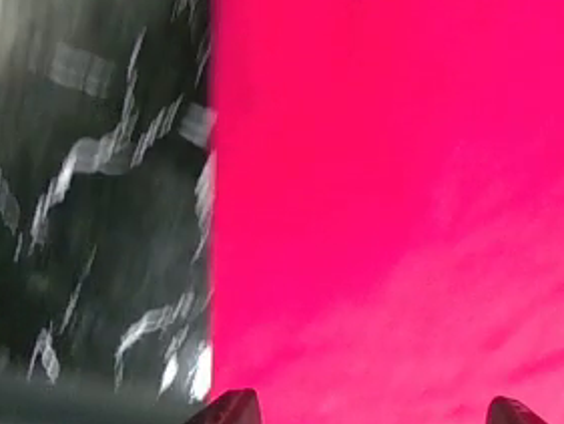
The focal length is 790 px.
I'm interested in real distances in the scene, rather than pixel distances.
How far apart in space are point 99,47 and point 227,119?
2.8 cm

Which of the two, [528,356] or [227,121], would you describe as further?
[528,356]

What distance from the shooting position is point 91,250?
0.609ft

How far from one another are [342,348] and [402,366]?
1.9cm

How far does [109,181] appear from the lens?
17.7 centimetres

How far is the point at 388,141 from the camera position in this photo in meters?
0.18

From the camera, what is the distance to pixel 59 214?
180 millimetres

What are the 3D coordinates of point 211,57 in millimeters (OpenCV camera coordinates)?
(-14, -30, 165)

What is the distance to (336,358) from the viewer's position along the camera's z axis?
208 mm

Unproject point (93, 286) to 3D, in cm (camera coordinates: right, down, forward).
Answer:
(-4.4, 1.8, 19.0)

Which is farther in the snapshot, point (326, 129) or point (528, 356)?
point (528, 356)

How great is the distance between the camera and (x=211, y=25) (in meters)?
0.16

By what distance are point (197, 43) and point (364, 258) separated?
6.4cm

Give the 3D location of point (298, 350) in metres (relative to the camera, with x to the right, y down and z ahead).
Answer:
(0.004, 0.037, 0.205)

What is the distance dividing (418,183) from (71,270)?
8.3 cm

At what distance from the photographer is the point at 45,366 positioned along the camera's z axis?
201 millimetres

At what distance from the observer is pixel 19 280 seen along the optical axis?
18.8 centimetres

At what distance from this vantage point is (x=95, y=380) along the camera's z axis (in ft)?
0.67

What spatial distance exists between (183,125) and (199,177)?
0.01 m

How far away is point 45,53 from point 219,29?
1.33 inches
